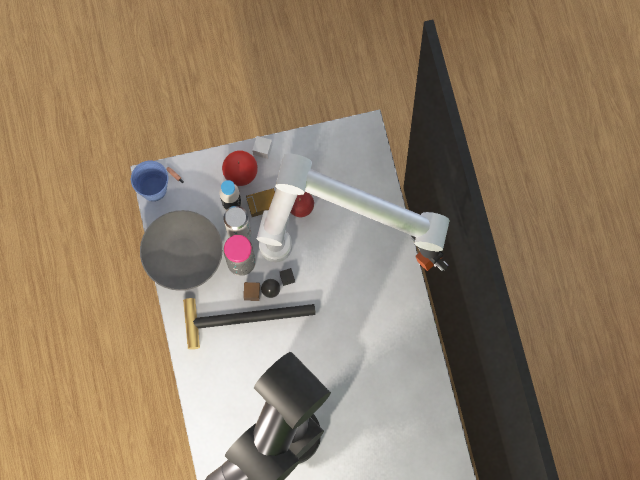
Q: Along the viewing direction, how far away is the ball at pixel column 270, row 288 in m?
A: The distance from the camera to the ball at pixel column 270, row 288 is 3.42 m.
Q: Find the depth of the surface at column 573, row 386. (Unit: m)
A: The distance between the lens and the surface at column 573, row 386 is 4.12 m.
Q: checking depth order, the hammer at pixel column 235, row 318 or the surface at column 347, row 204 nearer the camera?
A: Checking the hammer at pixel column 235, row 318 against the surface at column 347, row 204, the one with less depth is the surface at column 347, row 204.
Q: which of the can at pixel column 237, row 222 and the surface at column 11, row 313 does the camera see from farther away
A: In terms of distance to the camera, between the can at pixel column 237, row 222 and the surface at column 11, row 313 the larger belongs to the surface at column 11, row 313.
Q: How far back from the lens is the bottle at pixel column 229, row 195 in m?
A: From where the picture was taken, the bottle at pixel column 229, row 195 is about 3.40 m away.
Q: Is it the case that the surface at column 304, row 418 lies farther from the camera than the surface at column 268, row 246? (yes/no)
A: No.
Q: From where this photo was taken, how far away is the surface at column 141, row 174 in m?
A: In this image, the depth of the surface at column 141, row 174 is roughly 3.49 m.
Q: quick q: the surface at column 234, row 264 under 1.9 m from the cam? (yes/no)
A: No.
